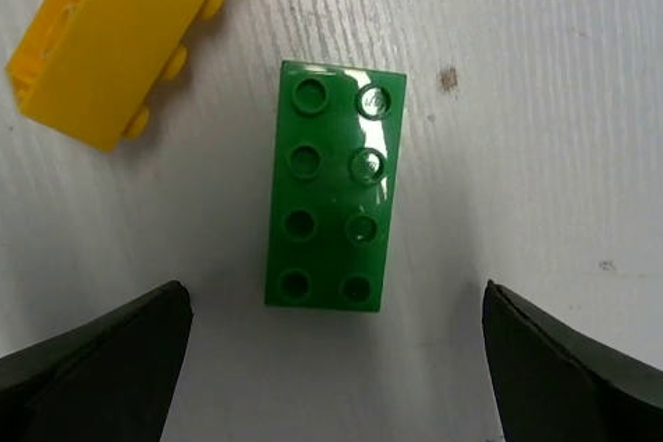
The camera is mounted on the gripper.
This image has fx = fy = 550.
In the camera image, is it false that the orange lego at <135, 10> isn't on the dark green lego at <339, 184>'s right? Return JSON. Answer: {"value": "no"}
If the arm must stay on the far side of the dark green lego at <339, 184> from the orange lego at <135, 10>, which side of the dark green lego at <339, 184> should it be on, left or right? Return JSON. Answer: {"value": "right"}
